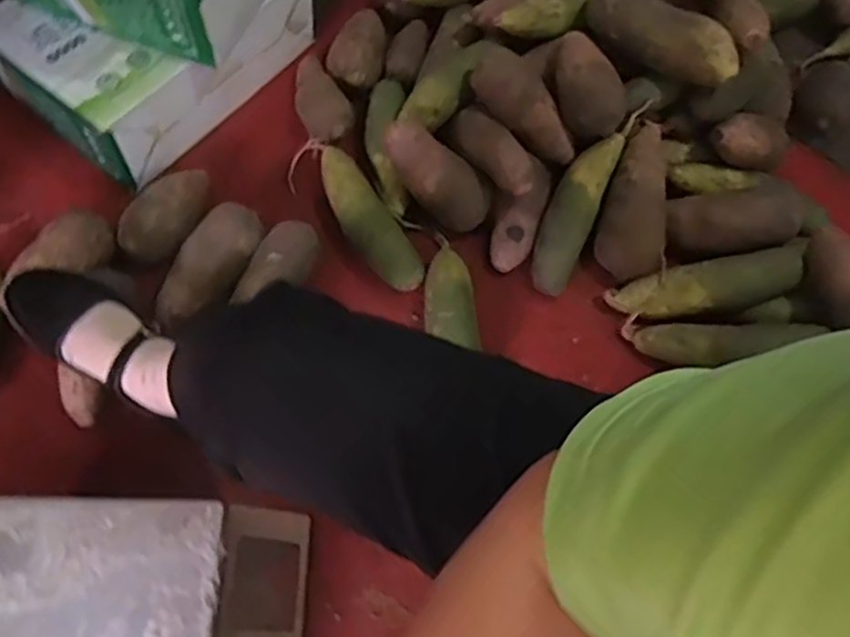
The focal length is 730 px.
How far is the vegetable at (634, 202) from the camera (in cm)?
88.1
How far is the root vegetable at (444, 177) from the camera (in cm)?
86.2
